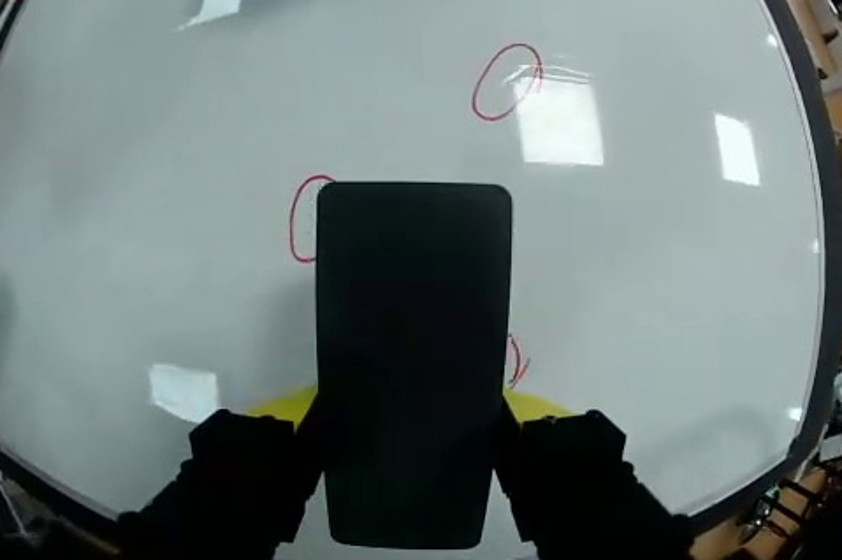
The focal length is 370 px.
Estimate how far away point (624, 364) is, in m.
0.176
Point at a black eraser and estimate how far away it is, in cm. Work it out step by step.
Pixel: (413, 304)
Opposite edges: (316, 361), (502, 369)
Size in the image = √((502 − 316)² + (369 − 361)²) = 186 px
True size ≈ 4.6 cm
Distance from the camera = focal length × true size / size in the image = 370 × 4.6 / 186 = 9.2 cm
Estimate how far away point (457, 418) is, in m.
0.087
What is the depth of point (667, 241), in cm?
17.7
